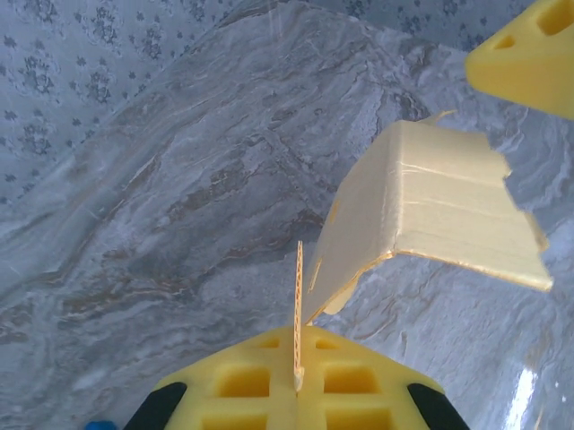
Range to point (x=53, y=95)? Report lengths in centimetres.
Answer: 47.0 cm
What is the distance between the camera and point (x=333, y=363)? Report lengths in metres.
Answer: 0.071 m
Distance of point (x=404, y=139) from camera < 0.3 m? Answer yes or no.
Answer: yes
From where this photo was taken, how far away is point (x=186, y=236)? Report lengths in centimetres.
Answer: 43.1 cm
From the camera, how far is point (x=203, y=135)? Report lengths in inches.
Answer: 20.1 in
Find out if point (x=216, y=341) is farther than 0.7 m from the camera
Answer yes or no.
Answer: no
